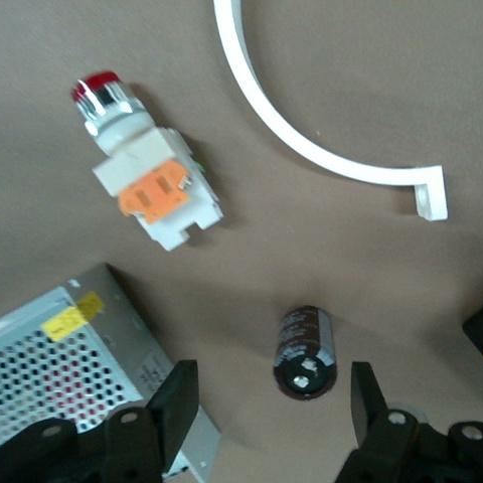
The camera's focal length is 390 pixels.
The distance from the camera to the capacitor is 17.4 cm.
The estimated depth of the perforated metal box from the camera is 19.0 cm.
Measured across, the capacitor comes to 2.7 cm.
